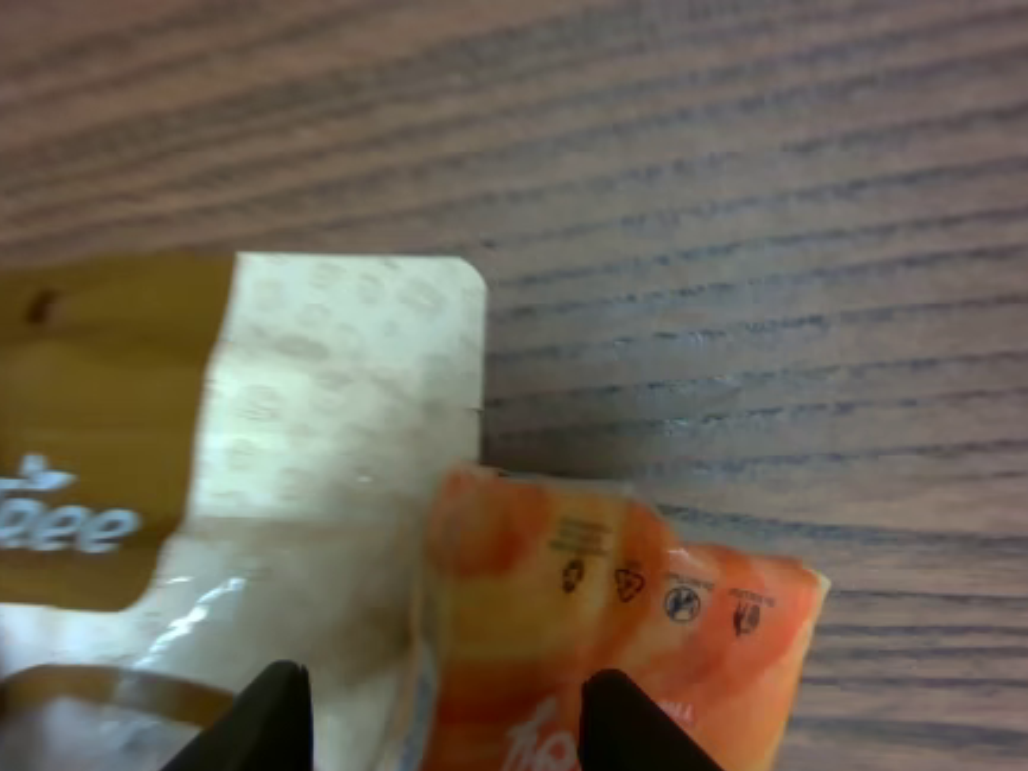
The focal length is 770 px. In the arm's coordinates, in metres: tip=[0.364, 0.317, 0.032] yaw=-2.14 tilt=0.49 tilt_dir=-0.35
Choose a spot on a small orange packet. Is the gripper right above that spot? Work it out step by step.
Small orange packet: at (573, 591)
Going straight down, the gripper lands at: (454, 702)
Offset right in the image ≈ 0.015 m
Offset up in the image ≈ 0.014 m
Image right, in the arm's axes = (cos(yaw), sin(yaw)) = (cos(-2.14), sin(-2.14)) = (-0.539, -0.842)
Image up, in the arm's axes = (-sin(yaw), cos(yaw)) = (0.842, -0.539)
Move = offset right * image right + offset up * image up = 0.015 * (-0.539, -0.842) + 0.014 * (0.842, -0.539) = (0.004, -0.020) m
Goal = tip + move = (0.364, 0.317) + (0.004, -0.020) = (0.368, 0.297) m
Distance to move = sqrt(0.004^2 + (-0.020)^2) = 0.02040 m
Lined up (within 0.02 m)? 0.02040 >= 0.02, so no
